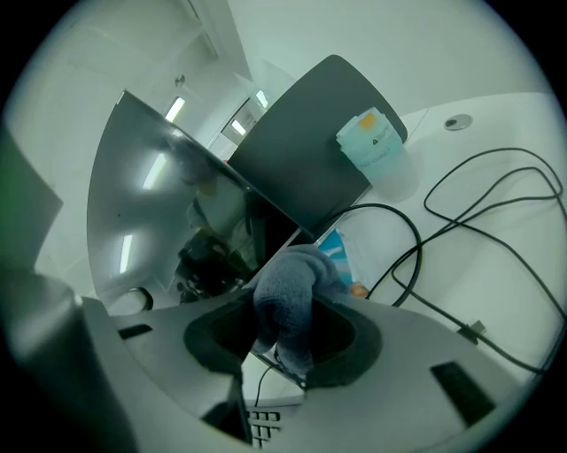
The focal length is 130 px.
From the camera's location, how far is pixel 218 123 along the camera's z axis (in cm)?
201.9

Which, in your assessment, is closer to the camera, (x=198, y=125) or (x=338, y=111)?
(x=338, y=111)

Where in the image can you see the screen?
[160, 178]

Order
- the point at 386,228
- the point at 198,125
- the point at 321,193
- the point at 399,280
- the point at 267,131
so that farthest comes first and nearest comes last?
1. the point at 198,125
2. the point at 321,193
3. the point at 267,131
4. the point at 386,228
5. the point at 399,280

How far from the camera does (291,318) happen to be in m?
0.068

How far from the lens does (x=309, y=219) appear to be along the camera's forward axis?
263 millimetres

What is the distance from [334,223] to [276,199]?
0.424 ft

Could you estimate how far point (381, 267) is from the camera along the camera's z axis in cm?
14.5

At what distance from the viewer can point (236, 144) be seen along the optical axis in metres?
2.187

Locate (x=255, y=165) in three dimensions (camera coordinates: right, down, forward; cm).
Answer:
(-4.8, -10.3, 22.3)

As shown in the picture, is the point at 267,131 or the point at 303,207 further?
the point at 303,207

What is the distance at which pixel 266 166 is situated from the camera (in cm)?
22.5

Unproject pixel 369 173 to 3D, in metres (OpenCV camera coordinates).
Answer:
(0.128, -0.073, 0.169)

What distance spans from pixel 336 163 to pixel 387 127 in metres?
0.113

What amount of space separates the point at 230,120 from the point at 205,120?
519mm

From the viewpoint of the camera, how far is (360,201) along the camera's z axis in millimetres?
247

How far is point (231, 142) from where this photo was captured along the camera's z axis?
2.166 metres

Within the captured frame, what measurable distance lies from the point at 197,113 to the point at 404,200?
331.9cm
